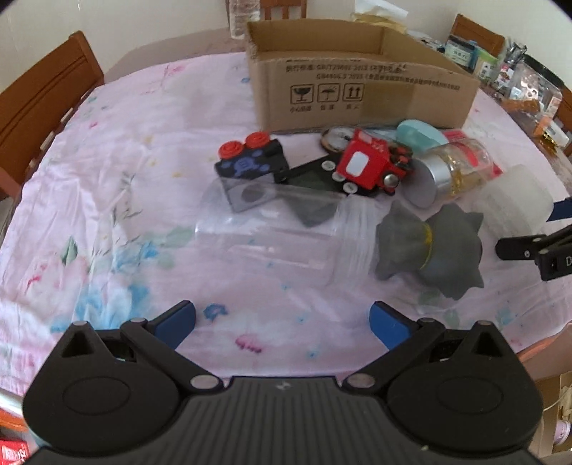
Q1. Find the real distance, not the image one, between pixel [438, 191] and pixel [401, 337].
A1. Taking depth into account, pixel [438, 191] and pixel [401, 337] are 11.7cm apart.

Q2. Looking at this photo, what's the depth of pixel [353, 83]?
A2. The range from the camera to pixel [353, 83] is 19.9cm.

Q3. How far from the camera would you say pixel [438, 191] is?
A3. Pixel [438, 191] has a depth from the camera of 16.3cm.

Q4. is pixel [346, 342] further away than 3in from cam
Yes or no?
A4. yes

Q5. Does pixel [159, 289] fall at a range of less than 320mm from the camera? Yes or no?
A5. yes

